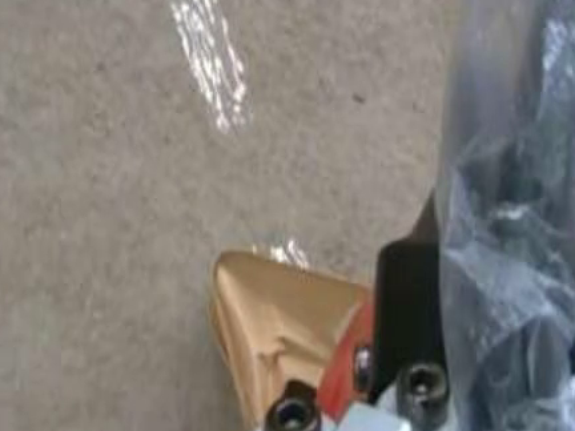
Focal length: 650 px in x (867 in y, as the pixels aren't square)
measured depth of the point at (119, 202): 52.1 centimeters.
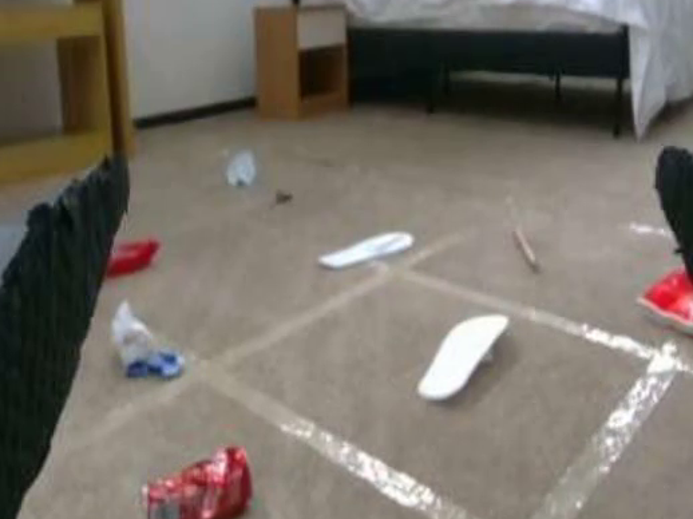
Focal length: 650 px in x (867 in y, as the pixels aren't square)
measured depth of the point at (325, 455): 94.6 centimeters.
